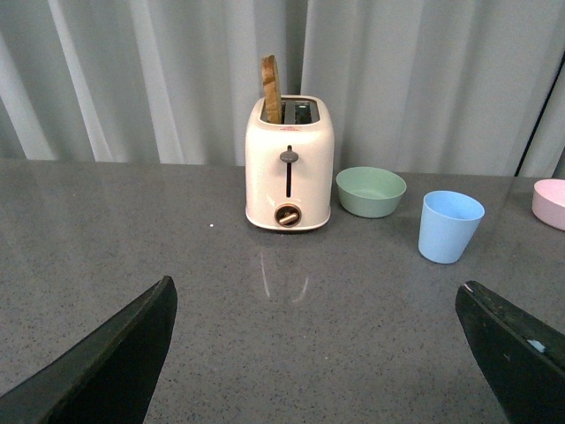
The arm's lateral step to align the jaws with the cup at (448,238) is 215mm right.
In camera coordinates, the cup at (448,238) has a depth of 473mm.
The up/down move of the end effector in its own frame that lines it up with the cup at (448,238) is 192mm down.
